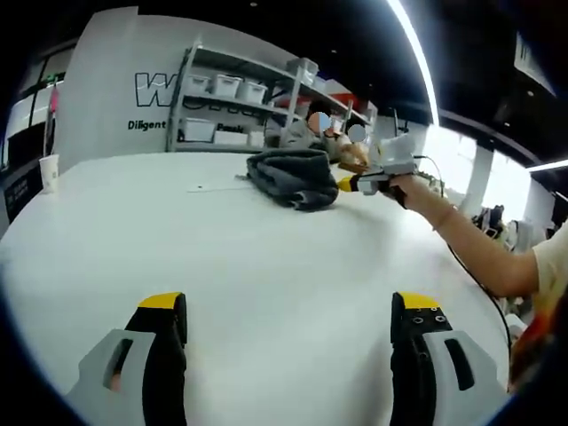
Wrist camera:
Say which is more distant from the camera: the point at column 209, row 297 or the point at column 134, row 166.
The point at column 134, row 166 sits farther back.
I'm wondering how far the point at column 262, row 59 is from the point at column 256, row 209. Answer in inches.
It's about 123.7 inches.
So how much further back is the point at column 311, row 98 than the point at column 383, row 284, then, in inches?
The point at column 311, row 98 is 112.4 inches farther back.
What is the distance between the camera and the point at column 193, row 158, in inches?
About 26.4 inches.
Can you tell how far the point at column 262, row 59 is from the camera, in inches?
88.9 inches or so.
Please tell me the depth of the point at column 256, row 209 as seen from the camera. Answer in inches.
Somewhere near 12.1 inches.
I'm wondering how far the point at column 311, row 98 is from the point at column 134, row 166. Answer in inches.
Close to 134.1 inches.
